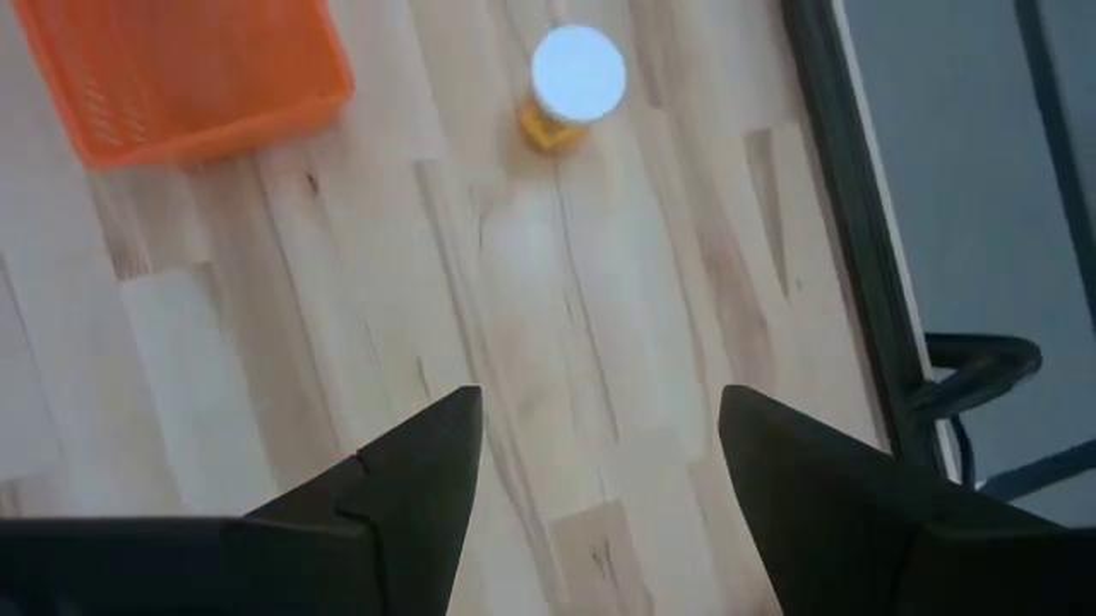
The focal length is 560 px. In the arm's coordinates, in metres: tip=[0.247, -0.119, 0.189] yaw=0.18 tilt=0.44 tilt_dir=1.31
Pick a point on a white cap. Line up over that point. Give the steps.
White cap: at (579, 74)
Spot straight below the gripper: (496, 358)
Error right in the image ~ 0.030 m
Error up in the image ~ 0.133 m
Image right, in the arm's axes = (cos(yaw), sin(yaw)) = (cos(0.18), sin(0.18)) = (0.984, 0.179)
Image up, in the arm's axes = (-sin(yaw), cos(yaw)) = (-0.179, 0.984)
Move = error right * image right + error up * image up = 0.030 * (0.984, 0.179) + 0.133 * (-0.179, 0.984) = (0.006, 0.136) m
New position = tip + move = (0.247, -0.119) + (0.006, 0.136) = (0.253, 0.017) m
Distance to move = sqrt(0.006**2 + 0.136**2) = 0.136 m
Lined up to begin with (within 0.02 m)? 0.136 >= 0.02, so no
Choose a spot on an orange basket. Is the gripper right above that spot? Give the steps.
Orange basket: at (189, 79)
Spot straight below the gripper: (496, 358)
Error right in the image ~ -0.157 m
Error up in the image ~ 0.142 m
Image right, in the arm's axes = (cos(yaw), sin(yaw)) = (cos(0.18), sin(0.18)) = (0.984, 0.179)
Image up, in the arm's axes = (-sin(yaw), cos(yaw)) = (-0.179, 0.984)
Move = error right * image right + error up * image up = -0.157 * (0.984, 0.179) + 0.142 * (-0.179, 0.984) = (-0.180, 0.112) m
New position = tip + move = (0.247, -0.119) + (-0.180, 0.112) = (0.067, -0.007) m
Distance to move = sqrt((-0.180)**2 + 0.112**2) = 0.212 m
Lined up (within 0.02 m)? 0.212 >= 0.02, so no
